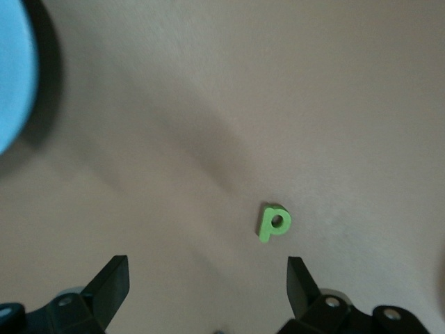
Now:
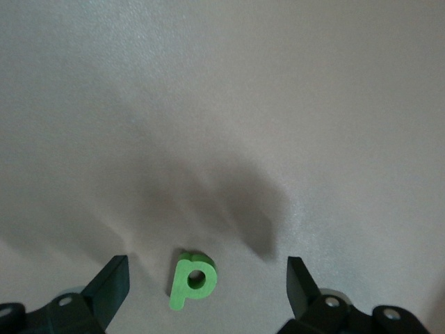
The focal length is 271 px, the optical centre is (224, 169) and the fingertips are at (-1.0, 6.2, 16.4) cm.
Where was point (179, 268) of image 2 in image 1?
[266, 214]
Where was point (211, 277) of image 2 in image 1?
[287, 220]
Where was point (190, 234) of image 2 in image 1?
[270, 192]
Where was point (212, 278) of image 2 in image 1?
[287, 220]
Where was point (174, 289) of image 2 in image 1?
[262, 228]
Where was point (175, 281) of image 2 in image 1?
[263, 222]
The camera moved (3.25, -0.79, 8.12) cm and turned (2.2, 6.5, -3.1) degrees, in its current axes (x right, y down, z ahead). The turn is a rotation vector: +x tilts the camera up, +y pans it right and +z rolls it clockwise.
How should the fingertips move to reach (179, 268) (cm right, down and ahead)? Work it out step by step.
Same point in image 1: (266, 214)
Lens distortion: small
Corrected for the turn = (266, 214) rotated by (-2.2, -6.5, 3.1) degrees = (232, 226)
Parallax in x = 232 - 179 = 53 px
Pixels from centre = 232 - 224 = 8 px
Depth = (focal length * move right - pixels from centre * move ahead) / parallax = (271 * 3.25 - 8 * 8.12) / 53 = (880.75 - 64.96) / 53 = 815.79 / 53 = 15.4 cm
Right of the camera = (x - centre x) * depth / focal length = (179 - 224) * 15.4 / 271 = -2.6 cm
Down from the camera = (y - centre y) * depth / focal length = (268 - 169) * 15.4 / 271 = 5.6 cm
From the fingertips = (right, down, depth) - fingertips = (-2.6, 5.6, 15.4) - (-1.0, 6.2, 16.4) = (-1.6, -0.6, -1.0) cm
Between the fingers? yes
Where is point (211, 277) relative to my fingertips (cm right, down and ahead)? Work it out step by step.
Same point in image 1: (287, 220)
Lens distortion: small
Corrected for the turn = (287, 220) rotated by (-2.2, -6.5, 3.1) degrees = (253, 232)
Parallax in y = 232 - 277 = -45 px
Pixels from centre = 232 - 169 = 63 px
Depth = (focal length * move down - pixels from centre * move ahead) / parallax = (271 * (-0.79) - 63 * 8.12) / (-45) = (-214.09 - 511.56) / (-45) = -725.65 / (-45) = 16.1 cm
Right of the camera = (x - centre x) * depth / focal length = (211 - 224) * 16.1 / 271 = -0.8 cm
Down from the camera = (y - centre y) * depth / focal length = (277 - 169) * 16.1 / 271 = 6.4 cm
From the fingertips = (right, down, depth) - fingertips = (-0.8, 6.4, 16.1) - (-1.0, 6.2, 16.4) = (0.2, 0.2, -0.3) cm
Between the fingers? yes
